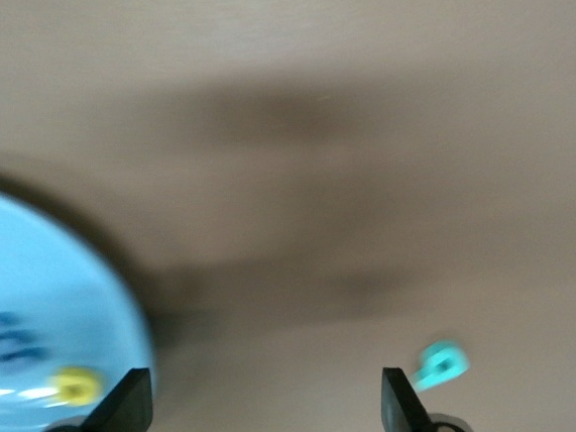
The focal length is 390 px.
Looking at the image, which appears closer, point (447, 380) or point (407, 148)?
point (407, 148)

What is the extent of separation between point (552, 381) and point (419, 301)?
0.12 metres

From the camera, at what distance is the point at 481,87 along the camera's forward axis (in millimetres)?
182

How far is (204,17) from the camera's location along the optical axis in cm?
16.7

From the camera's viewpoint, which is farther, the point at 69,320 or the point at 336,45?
the point at 69,320

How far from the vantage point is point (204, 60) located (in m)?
0.17

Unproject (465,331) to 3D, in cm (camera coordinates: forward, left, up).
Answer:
(23.5, -10.9, -7.1)

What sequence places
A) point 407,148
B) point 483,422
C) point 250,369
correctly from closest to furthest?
point 407,148 → point 250,369 → point 483,422

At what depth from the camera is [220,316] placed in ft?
0.73

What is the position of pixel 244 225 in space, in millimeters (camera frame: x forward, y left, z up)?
(203, 22, -5)

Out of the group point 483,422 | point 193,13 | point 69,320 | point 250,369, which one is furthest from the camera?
point 483,422

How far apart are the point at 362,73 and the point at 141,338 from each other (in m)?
0.17

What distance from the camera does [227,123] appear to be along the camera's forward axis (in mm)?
184

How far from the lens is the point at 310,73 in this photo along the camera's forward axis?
177mm

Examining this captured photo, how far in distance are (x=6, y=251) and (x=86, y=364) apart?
0.08 meters

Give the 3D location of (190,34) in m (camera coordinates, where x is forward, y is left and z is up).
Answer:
(0.170, 0.042, 0.077)

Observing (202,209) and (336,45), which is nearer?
(336,45)

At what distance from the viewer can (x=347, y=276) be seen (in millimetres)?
217

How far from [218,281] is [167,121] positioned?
8.7cm

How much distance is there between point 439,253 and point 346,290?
0.06 metres

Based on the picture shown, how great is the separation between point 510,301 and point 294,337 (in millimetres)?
131

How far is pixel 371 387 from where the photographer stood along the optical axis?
0.25 metres

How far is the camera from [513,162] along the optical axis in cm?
19.6
